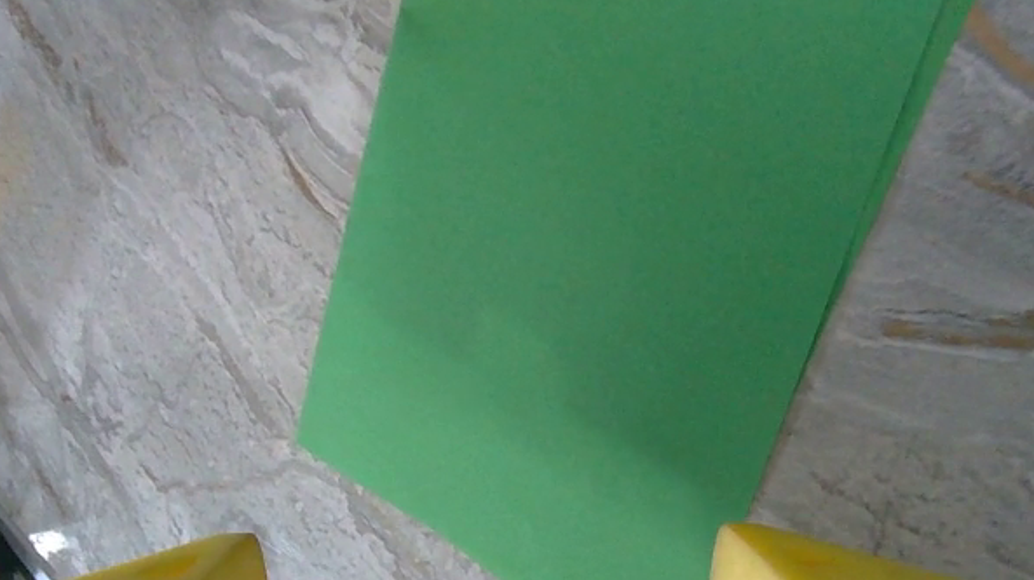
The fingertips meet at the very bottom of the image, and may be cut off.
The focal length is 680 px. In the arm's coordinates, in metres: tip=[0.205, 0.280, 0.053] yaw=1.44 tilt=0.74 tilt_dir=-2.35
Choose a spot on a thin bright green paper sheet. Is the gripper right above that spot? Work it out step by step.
Thin bright green paper sheet: at (651, 91)
Spot straight below the gripper: (610, 494)
Gap right in the image ~ 0.011 m
Gap up in the image ~ 0.071 m
Image right, in the arm's axes = (cos(yaw), sin(yaw)) = (cos(1.44), sin(1.44)) = (0.130, 0.991)
Image up, in the arm's axes = (-sin(yaw), cos(yaw)) = (-0.991, 0.130)
Move = gap right * image right + gap up * image up = 0.011 * (0.130, 0.991) + 0.071 * (-0.991, 0.130) = (-0.069, 0.020) m
New position = tip + move = (0.205, 0.280) + (-0.069, 0.020) = (0.136, 0.300) m
Distance to move = sqrt((-0.069)**2 + 0.020**2) = 0.072 m
Lined up (within 0.02 m)? 0.072 >= 0.02, so no
